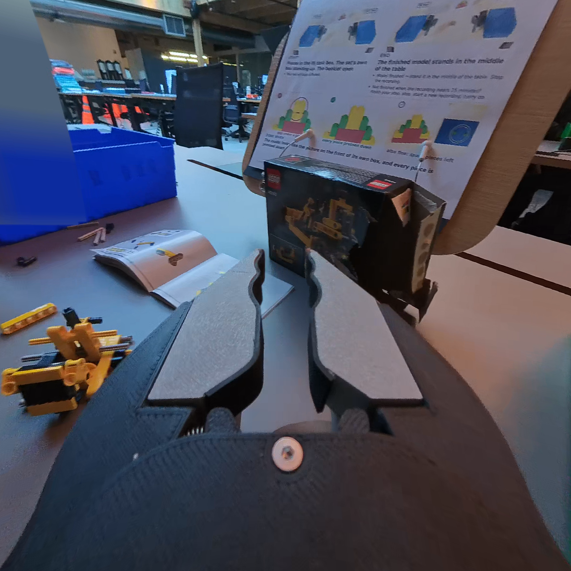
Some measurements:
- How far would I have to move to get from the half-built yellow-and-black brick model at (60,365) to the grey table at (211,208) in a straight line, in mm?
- roughly 365 millimeters
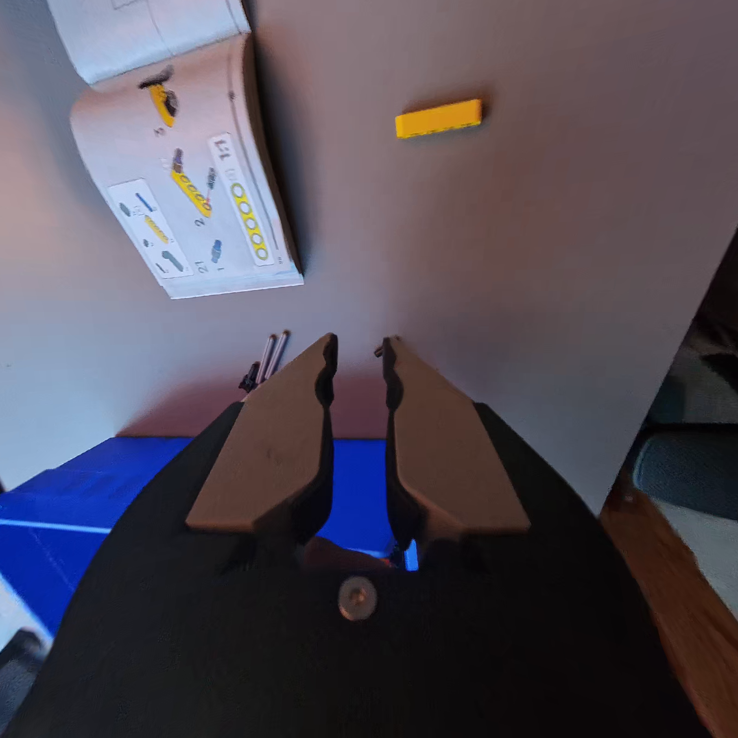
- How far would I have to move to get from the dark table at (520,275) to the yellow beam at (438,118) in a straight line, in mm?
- roughly 88 millimeters
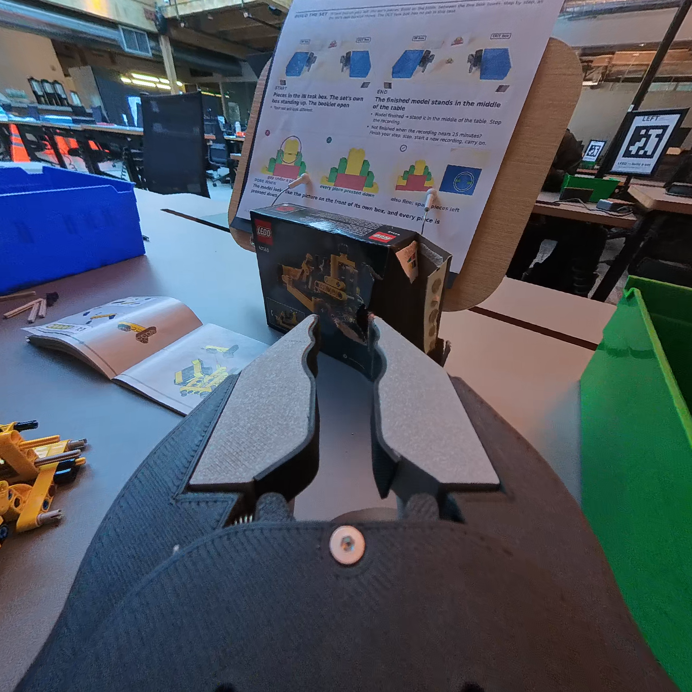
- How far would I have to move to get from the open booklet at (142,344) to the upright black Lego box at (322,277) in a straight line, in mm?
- roughly 178 millimeters
